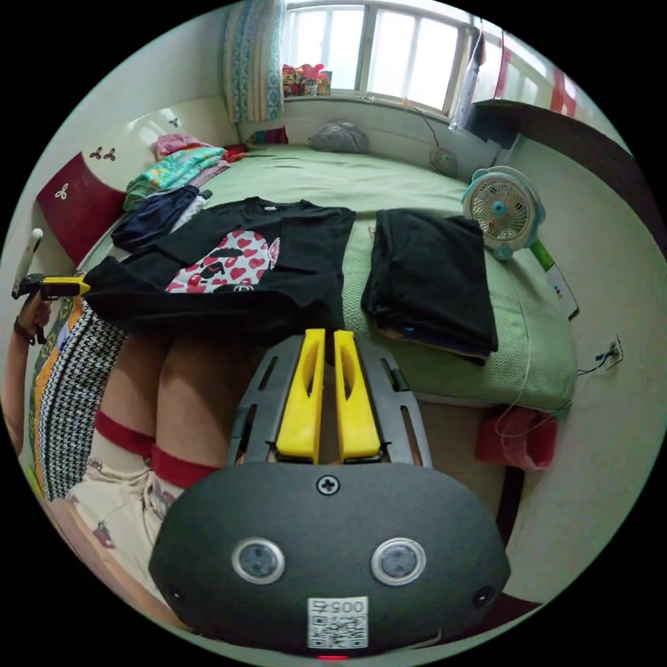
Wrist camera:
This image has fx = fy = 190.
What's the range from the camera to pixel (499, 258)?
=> 46.1 centimeters
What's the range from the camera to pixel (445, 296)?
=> 29.4 centimeters
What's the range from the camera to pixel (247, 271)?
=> 38.4 centimeters
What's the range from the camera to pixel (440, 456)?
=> 64.7 centimeters
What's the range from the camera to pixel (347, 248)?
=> 42.8 centimeters
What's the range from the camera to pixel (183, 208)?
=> 42.9 centimeters
